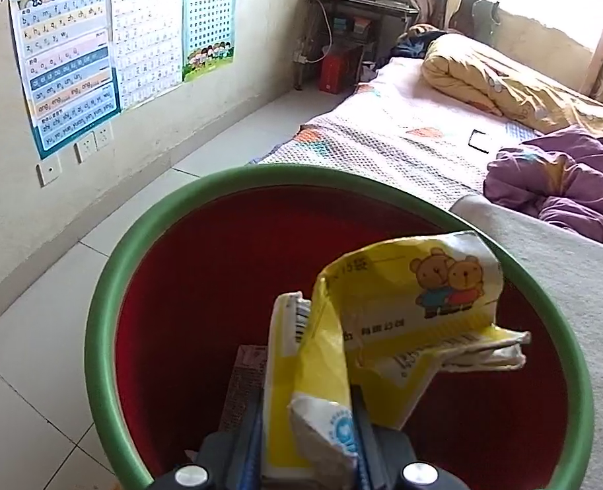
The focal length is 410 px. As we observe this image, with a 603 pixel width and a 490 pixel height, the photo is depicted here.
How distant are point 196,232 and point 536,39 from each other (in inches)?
114.82

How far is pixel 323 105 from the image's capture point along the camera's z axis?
2.548 m

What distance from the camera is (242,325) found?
30.4 cm

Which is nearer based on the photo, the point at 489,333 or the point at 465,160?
the point at 489,333

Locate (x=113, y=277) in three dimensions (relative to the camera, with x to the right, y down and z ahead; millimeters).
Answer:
(-79, 12, 159)

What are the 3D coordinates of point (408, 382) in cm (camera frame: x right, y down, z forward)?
(3.2, 4.0, 11.3)

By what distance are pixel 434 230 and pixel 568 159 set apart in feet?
2.989

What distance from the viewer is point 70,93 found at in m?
1.152

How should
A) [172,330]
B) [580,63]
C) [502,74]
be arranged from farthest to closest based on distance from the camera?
[580,63] > [502,74] > [172,330]

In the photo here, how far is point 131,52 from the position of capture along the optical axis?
1.328 m

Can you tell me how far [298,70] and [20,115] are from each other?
200.2 centimetres

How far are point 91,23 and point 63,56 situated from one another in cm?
15.2

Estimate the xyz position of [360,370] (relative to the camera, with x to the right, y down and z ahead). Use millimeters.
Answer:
(18, 38, 117)

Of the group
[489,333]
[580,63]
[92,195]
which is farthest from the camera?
[580,63]

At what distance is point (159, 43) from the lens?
4.747 ft

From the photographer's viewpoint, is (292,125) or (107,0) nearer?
(107,0)

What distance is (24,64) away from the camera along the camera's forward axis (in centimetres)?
92.9

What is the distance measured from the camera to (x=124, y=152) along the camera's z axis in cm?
152.3

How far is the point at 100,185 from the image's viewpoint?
4.760 feet

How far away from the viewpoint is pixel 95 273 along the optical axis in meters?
1.307

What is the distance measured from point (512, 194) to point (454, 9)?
6.784ft

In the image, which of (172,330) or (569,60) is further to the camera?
(569,60)

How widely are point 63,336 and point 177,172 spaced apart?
0.954 meters
